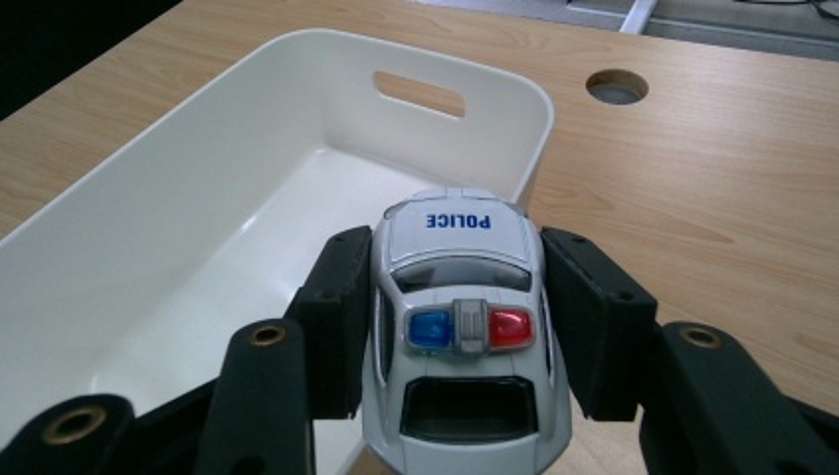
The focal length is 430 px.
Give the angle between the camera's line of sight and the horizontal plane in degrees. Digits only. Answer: 54
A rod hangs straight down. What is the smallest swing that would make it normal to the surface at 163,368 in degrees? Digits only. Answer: 1
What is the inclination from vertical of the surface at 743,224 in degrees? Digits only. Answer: 90
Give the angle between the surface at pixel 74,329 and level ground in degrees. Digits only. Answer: 85
